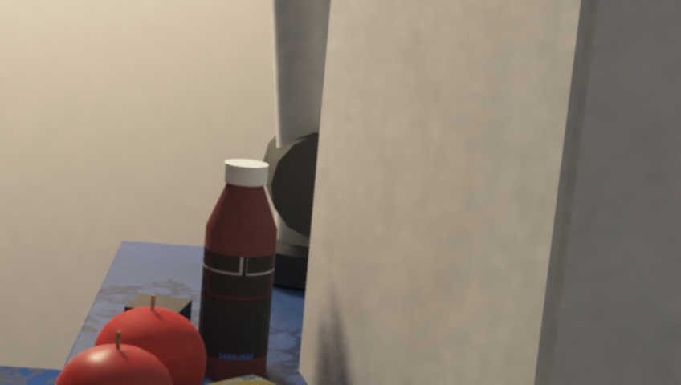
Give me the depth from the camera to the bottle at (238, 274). 901 millimeters
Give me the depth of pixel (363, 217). 806 millimeters
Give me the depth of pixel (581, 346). 549 millimeters
